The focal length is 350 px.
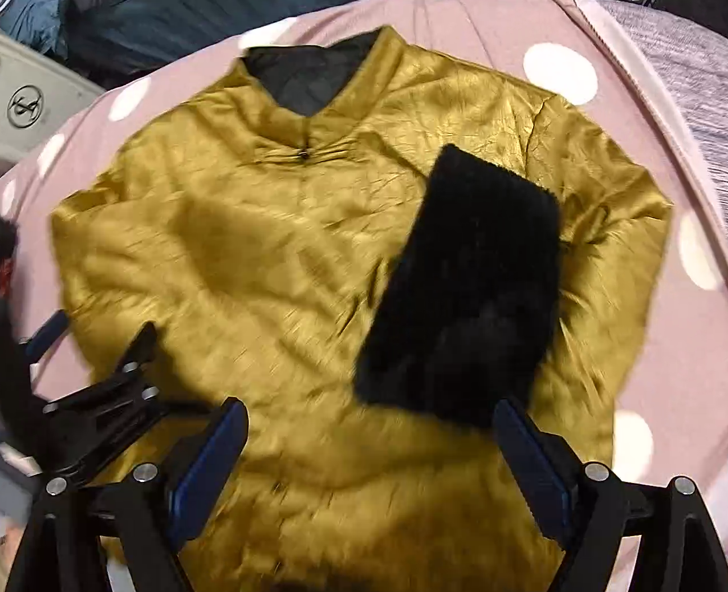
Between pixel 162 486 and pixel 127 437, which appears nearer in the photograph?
pixel 162 486

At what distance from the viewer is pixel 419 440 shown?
20.6 centimetres

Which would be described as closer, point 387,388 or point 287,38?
point 387,388

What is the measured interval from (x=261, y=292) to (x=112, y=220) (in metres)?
0.16

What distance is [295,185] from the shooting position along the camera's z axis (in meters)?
0.24

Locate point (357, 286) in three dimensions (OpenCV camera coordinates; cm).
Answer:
(-0.4, -0.6, 23.2)

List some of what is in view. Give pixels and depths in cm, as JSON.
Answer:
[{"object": "gold jacket", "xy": [313, 288], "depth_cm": 23.6}]

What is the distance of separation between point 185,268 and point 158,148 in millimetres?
122

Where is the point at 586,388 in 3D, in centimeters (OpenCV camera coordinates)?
(13.0, 5.3, 16.8)

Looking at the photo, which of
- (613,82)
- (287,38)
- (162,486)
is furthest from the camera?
(287,38)

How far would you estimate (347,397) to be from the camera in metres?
0.22

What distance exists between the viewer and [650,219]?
181mm

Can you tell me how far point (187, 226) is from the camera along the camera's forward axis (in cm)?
24.9

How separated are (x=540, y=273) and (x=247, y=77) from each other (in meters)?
0.28

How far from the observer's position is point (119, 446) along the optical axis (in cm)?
14.0

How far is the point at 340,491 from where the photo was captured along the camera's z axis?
0.21 metres

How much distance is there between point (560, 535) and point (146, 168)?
363 millimetres

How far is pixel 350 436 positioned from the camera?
0.21 metres
